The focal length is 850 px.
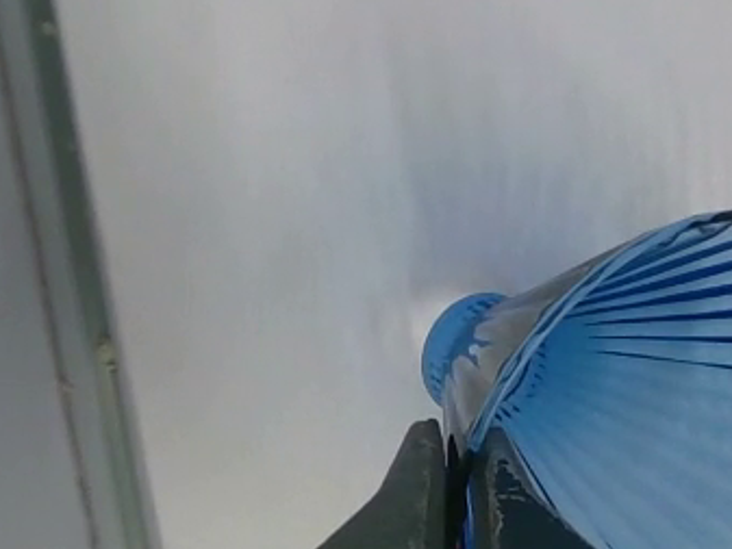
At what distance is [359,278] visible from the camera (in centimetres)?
20.9

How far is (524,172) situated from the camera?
19.8cm

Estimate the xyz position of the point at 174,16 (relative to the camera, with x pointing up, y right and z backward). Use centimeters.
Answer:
(5.9, -4.3, -20.7)

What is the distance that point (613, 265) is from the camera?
135 mm

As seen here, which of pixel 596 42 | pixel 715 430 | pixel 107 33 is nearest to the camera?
pixel 715 430

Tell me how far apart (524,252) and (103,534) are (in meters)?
0.137

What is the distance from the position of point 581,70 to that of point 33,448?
0.559ft

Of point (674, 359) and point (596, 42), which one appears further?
point (596, 42)

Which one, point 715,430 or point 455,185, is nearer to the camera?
point 715,430

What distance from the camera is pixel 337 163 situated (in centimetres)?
20.6

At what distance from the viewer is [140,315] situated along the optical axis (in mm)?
222

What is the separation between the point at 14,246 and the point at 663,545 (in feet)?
0.568

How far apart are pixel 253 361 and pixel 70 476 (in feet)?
0.216

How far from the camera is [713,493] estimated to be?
0.517 ft

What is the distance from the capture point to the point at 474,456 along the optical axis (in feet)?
0.406

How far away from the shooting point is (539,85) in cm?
19.4

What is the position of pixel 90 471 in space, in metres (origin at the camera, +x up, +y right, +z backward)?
(-0.053, -0.072, -0.232)

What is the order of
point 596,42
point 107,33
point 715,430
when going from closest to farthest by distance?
point 715,430, point 596,42, point 107,33

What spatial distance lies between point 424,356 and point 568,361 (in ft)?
0.133

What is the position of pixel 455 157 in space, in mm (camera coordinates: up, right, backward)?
(27, 21, -200)

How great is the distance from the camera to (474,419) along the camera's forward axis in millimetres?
126

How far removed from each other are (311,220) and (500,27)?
0.063 meters

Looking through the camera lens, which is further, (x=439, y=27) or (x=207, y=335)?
(x=207, y=335)
